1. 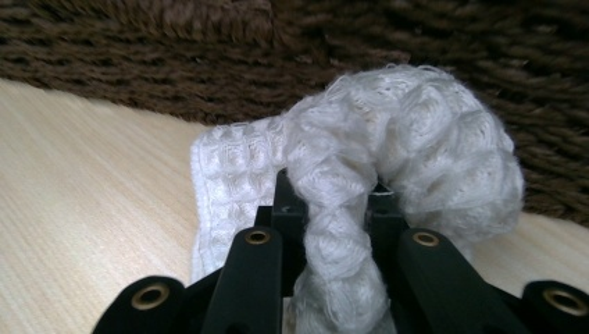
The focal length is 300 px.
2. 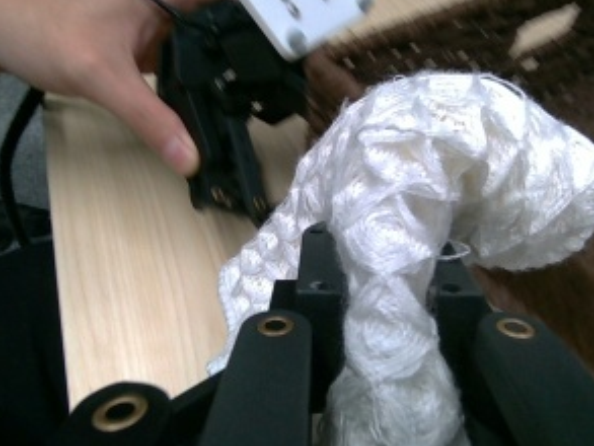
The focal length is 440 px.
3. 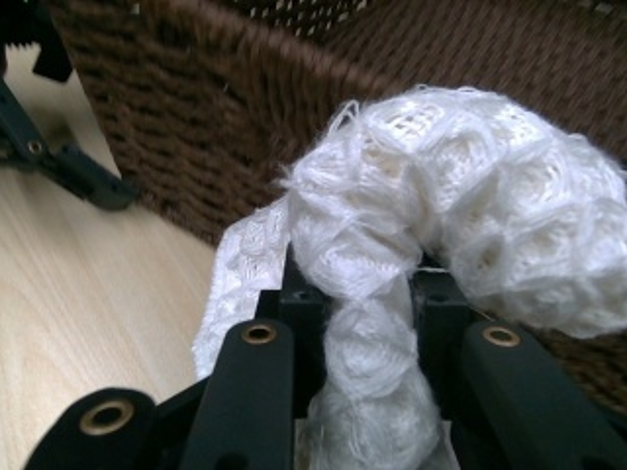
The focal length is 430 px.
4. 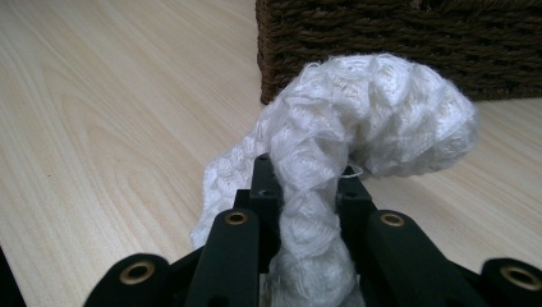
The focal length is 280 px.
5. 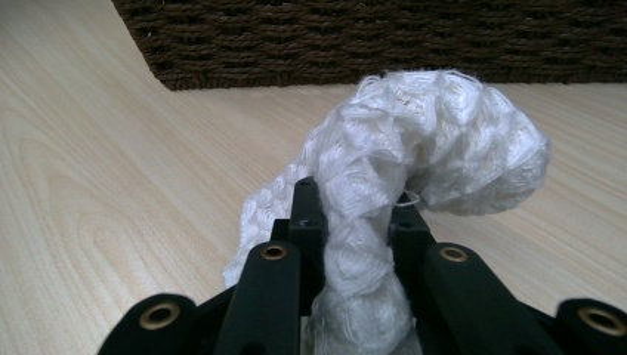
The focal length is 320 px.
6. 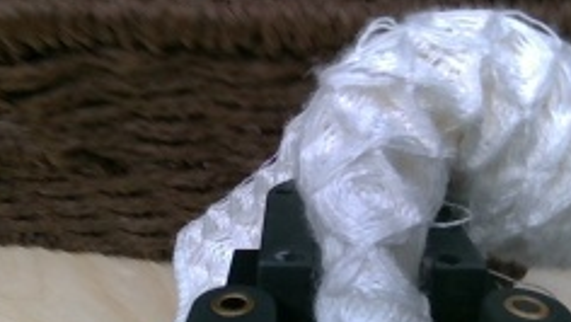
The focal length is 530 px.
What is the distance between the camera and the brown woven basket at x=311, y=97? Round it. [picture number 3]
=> Looks like 10 centimeters.
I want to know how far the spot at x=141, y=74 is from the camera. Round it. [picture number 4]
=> Approximately 21 centimeters.
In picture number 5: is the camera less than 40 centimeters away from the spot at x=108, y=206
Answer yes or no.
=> yes
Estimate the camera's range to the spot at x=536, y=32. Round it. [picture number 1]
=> Maybe 6 centimeters.
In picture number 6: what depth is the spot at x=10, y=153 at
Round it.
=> 16 centimeters or so.
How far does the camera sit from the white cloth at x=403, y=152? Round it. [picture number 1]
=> 8 centimeters or so.
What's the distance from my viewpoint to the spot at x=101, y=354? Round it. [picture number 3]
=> That's 18 centimeters.
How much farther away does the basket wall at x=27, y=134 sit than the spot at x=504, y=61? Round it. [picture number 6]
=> By about 7 centimeters.
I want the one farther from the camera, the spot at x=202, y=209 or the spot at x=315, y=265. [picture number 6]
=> My answer is the spot at x=202, y=209.
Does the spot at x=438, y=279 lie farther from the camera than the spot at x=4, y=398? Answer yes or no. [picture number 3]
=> no
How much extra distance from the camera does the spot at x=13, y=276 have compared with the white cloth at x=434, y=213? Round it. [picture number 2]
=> That's about 21 centimeters.
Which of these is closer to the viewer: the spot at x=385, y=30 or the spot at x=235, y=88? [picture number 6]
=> The spot at x=385, y=30.
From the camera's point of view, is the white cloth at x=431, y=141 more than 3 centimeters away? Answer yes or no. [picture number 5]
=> yes
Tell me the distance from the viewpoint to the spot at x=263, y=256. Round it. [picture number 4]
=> About 8 centimeters from the camera.
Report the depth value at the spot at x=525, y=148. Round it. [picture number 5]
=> 8 centimeters or so.
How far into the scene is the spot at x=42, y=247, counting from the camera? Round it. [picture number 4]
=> 14 centimeters or so.
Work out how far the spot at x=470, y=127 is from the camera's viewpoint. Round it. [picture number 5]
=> Looks like 8 centimeters.
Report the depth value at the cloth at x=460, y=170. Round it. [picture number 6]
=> I'd estimate 8 centimeters.
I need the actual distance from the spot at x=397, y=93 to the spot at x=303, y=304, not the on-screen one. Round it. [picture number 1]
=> The distance is about 6 centimeters.
